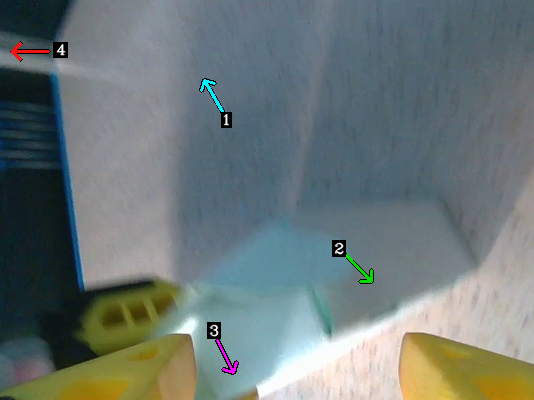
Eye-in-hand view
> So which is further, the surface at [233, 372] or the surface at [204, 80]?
The surface at [204, 80].
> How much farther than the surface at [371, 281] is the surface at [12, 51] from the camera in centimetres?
59.7 centimeters.
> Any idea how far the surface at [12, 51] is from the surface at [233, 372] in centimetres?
79.1 centimeters.
